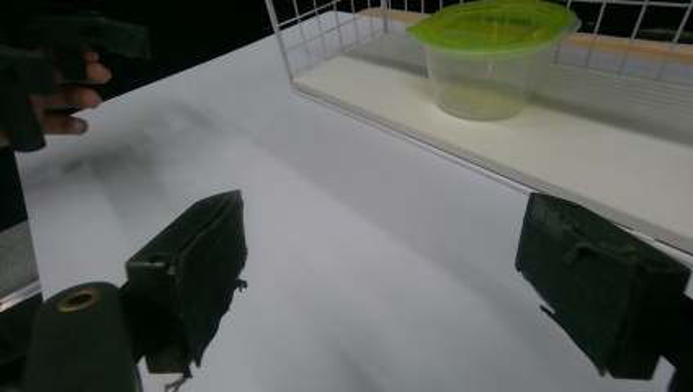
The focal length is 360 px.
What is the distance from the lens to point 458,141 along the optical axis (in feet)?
0.851

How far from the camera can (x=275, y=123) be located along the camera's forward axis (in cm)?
35.5

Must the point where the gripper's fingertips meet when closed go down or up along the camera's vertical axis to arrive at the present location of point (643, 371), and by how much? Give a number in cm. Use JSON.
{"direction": "down", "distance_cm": 2.6}

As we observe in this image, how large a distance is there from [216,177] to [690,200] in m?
0.313

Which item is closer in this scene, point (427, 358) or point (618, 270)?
point (618, 270)

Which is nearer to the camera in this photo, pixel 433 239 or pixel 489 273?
pixel 489 273

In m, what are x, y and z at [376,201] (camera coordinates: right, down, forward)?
(0.021, 0.004, 0.247)

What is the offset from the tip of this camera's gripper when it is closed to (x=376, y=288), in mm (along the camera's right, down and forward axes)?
(8, 44, 82)

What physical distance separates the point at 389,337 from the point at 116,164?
1.031ft

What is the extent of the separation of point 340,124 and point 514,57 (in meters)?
0.156

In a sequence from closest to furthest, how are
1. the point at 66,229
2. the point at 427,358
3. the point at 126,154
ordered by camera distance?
the point at 427,358
the point at 66,229
the point at 126,154

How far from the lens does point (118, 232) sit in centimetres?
26.4

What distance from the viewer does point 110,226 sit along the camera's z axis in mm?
273

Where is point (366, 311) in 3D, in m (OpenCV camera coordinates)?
(0.011, 0.060, 0.185)

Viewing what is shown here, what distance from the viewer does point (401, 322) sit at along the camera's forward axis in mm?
177

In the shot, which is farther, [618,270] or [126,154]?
[126,154]

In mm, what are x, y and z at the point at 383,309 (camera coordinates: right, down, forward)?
(19, 59, 184)

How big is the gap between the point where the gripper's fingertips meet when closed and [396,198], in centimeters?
13.6

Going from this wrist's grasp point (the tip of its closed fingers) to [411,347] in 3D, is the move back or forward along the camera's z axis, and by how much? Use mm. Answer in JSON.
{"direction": "forward", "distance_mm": 55}

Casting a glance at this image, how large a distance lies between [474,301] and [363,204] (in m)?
0.097

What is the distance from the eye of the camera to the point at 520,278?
0.605ft

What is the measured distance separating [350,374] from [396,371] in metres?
0.021

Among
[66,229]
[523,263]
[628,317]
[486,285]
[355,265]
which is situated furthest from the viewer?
[66,229]

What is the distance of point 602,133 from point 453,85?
104mm

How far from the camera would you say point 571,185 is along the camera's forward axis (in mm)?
209

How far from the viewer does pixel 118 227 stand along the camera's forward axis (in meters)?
0.269

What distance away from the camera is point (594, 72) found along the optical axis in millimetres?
298
